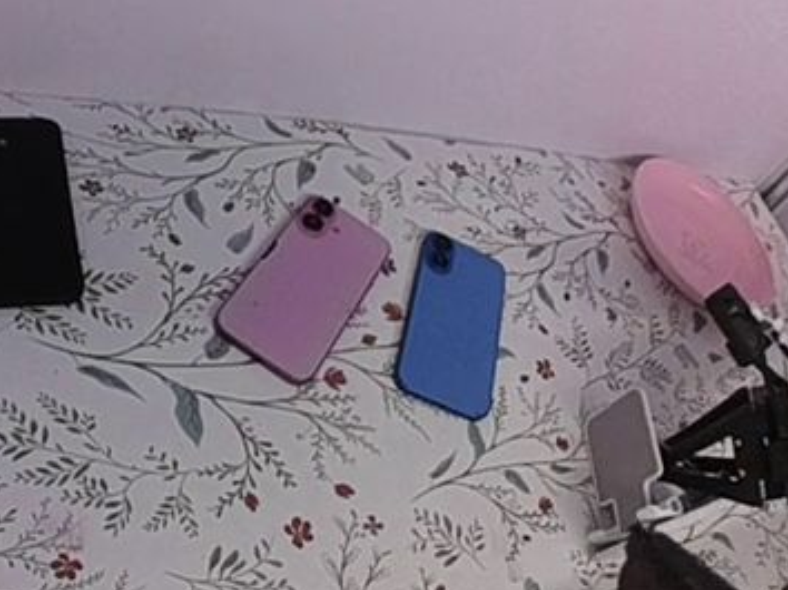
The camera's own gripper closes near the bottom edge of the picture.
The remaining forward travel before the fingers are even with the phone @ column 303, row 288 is 0.36 meters.
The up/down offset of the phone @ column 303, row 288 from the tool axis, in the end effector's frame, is 0.18 meters down.
